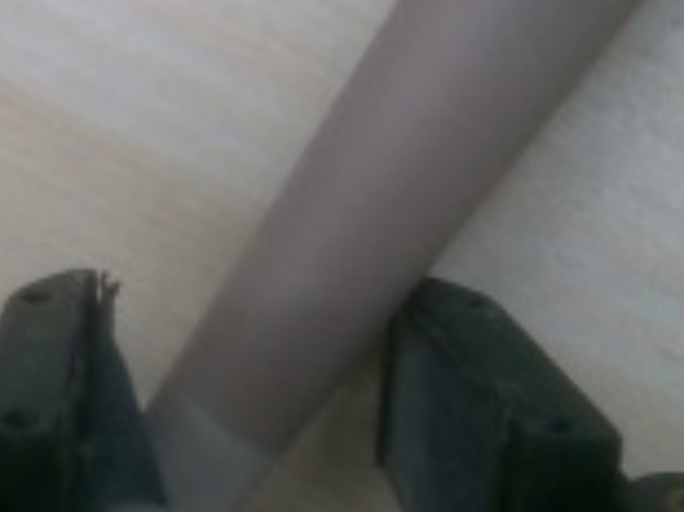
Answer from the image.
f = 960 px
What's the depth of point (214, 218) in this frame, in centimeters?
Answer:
Maybe 12.6 centimeters.
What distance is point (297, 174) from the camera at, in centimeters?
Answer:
Estimated at 9.0 centimeters.
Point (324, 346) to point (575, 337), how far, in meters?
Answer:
~0.044 meters
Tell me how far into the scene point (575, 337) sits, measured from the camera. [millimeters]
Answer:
123 millimeters or so.
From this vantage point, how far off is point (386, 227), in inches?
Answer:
Roughly 3.4 inches from the viewpoint.
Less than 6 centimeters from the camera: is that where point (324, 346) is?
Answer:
No
